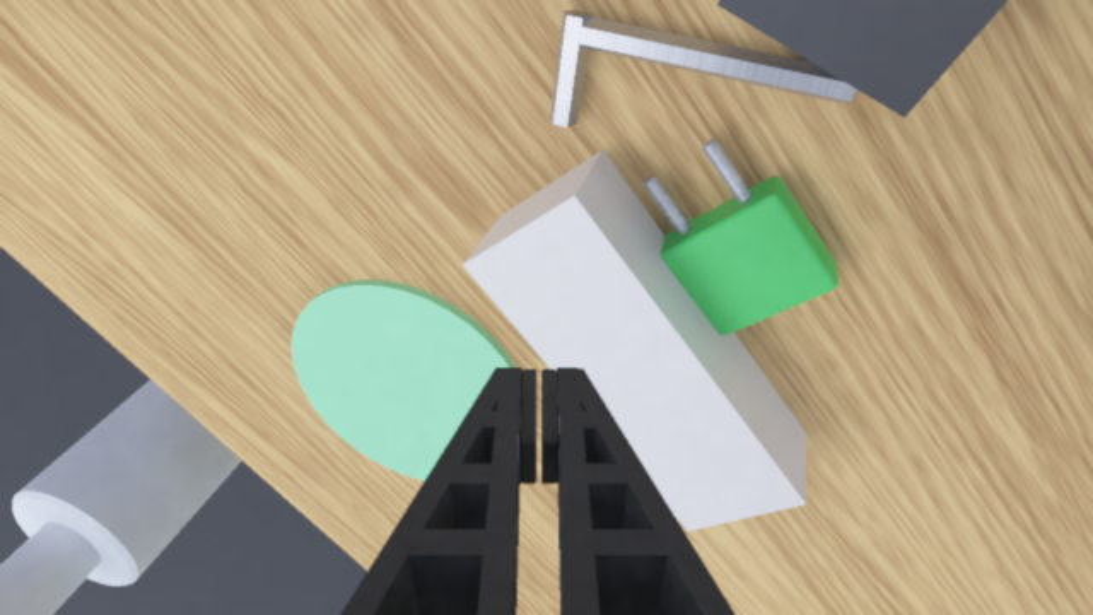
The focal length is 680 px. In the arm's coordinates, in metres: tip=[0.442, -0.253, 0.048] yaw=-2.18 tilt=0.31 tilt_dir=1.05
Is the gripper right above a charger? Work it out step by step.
Charger: at (745, 250)
Going straight down, the gripper lands at: (652, 148)
Offset right in the image ≈ 0.030 m
Offset up in the image ≈ -0.020 m
Image right, in the arm's axes = (cos(yaw), sin(yaw)) = (cos(-2.18), sin(-2.18)) = (-0.572, -0.820)
Image up, in the arm's axes = (-sin(yaw), cos(yaw)) = (0.820, -0.572)
Move = offset right × image right + offset up × image up = 0.030 × (-0.572, -0.820) + (-0.020) × (0.820, -0.572) = (-0.034, -0.013) m
New position = tip + move = (0.442, -0.253) + (-0.034, -0.013) = (0.408, -0.266) m
Distance to move = √((-0.034)² + (-0.013)²) = 0.036 m
Lined up (within 0.02 m)? 0.036 ≥ 0.02, so no
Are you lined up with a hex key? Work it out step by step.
Hex key: at (682, 57)
Going straight down, the gripper lands at: (652, 148)
Offset right in the image ≈ 0.006 m
Offset up in the image ≈ 0.027 m
Image right, in the arm's axes = (cos(yaw), sin(yaw)) = (cos(-2.18), sin(-2.18)) = (-0.572, -0.820)
Image up, in the arm's axes = (-sin(yaw), cos(yaw)) = (0.820, -0.572)
Move = offset right × image right + offset up × image up = 0.006 × (-0.572, -0.820) + 0.027 × (0.820, -0.572) = (0.019, -0.020) m
New position = tip + move = (0.442, -0.253) + (0.019, -0.020) = (0.461, -0.273) m
Distance to move = √(0.019² + (-0.020)²) = 0.028 m
Lined up (within 0.02 m)? 0.028 ≥ 0.02, so no
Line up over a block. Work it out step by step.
Block: at (642, 347)
Going straight down, the gripper lands at: (652, 148)
Offset right in the image ≈ 0.007 m
Offset up in the image ≈ -0.045 m
Image right, in the arm's axes = (cos(yaw), sin(yaw)) = (cos(-2.18), sin(-2.18)) = (-0.572, -0.820)
Image up, in the arm's axes = (-sin(yaw), cos(yaw)) = (0.820, -0.572)
Move = offset right × image right + offset up × image up = 0.007 × (-0.572, -0.820) + (-0.045) × (0.820, -0.572) = (-0.041, 0.020) m
New position = tip + move = (0.442, -0.253) + (-0.041, 0.020) = (0.401, -0.233) m
Distance to move = √((-0.041)² + 0.020²) = 0.046 m
Lined up already (within 0.02 m)? 0.046 ≥ 0.02, so no
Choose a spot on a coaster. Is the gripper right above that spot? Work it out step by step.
Coaster: at (391, 369)
Going straight down, the gripper lands at: (652, 148)
Offset right in the image ≈ -0.093 m
Offset up in the image ≈ -0.103 m
Image right, in the arm's axes = (cos(yaw), sin(yaw)) = (cos(-2.18), sin(-2.18)) = (-0.572, -0.820)
Image up, in the arm's axes = (-sin(yaw), cos(yaw)) = (0.820, -0.572)
Move = offset right × image right + offset up × image up = -0.093 × (-0.572, -0.820) + (-0.103) × (0.820, -0.572) = (-0.031, 0.135) m
New position = tip + move = (0.442, -0.253) + (-0.031, 0.135) = (0.411, -0.118) m
Distance to move = √((-0.031)² + 0.135²) = 0.139 m
Lined up (within 0.02 m)? 0.139 ≥ 0.02, so no
